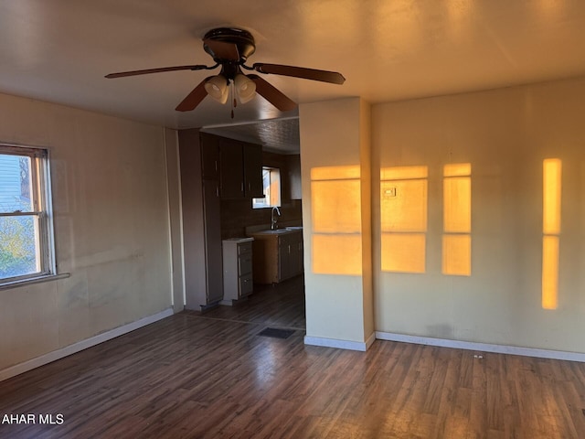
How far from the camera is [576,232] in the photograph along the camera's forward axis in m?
3.42

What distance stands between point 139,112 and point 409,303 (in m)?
3.30

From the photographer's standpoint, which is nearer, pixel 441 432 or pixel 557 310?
pixel 441 432

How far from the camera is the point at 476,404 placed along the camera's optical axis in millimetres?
2848

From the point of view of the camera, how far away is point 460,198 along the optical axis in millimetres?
3777

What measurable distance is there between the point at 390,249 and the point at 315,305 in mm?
915

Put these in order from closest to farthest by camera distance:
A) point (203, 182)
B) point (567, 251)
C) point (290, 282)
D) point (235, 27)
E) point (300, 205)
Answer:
point (235, 27) → point (567, 251) → point (203, 182) → point (290, 282) → point (300, 205)

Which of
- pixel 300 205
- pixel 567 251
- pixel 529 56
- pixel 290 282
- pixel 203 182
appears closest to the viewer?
pixel 529 56

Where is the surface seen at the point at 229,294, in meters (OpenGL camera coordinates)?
(-0.87, -1.03, -5.77)

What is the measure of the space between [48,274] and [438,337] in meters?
3.66

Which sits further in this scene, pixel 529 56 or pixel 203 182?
pixel 203 182

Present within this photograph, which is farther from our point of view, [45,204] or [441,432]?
[45,204]

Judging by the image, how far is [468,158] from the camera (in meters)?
3.73

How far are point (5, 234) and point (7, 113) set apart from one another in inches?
39.6

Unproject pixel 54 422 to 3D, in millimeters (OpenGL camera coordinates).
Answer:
(-1579, -1342, -2758)

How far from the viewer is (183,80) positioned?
10.3 feet

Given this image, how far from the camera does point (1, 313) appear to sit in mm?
3398

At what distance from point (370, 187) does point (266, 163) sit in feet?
12.3

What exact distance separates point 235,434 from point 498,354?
8.04 ft

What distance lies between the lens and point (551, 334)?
11.6ft

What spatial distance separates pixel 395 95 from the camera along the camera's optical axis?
373cm

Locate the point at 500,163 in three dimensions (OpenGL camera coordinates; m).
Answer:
(1.81, 0.49, -3.63)

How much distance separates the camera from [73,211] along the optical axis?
13.2ft
